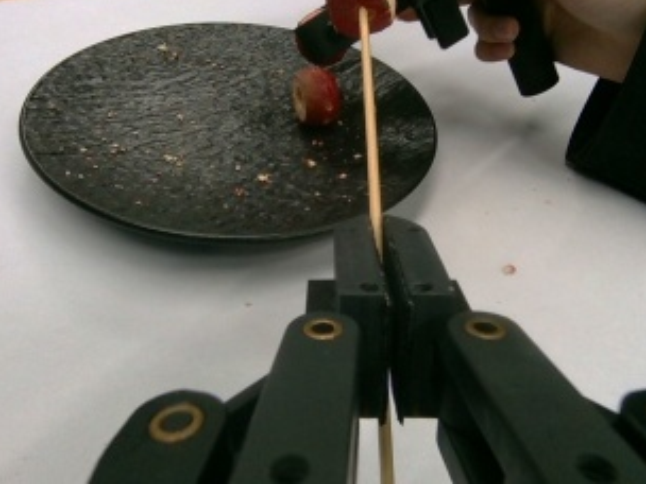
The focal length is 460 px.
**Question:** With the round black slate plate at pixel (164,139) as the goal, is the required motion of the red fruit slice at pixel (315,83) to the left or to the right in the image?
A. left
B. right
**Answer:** A. left

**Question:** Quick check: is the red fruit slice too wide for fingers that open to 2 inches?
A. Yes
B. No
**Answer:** B. No

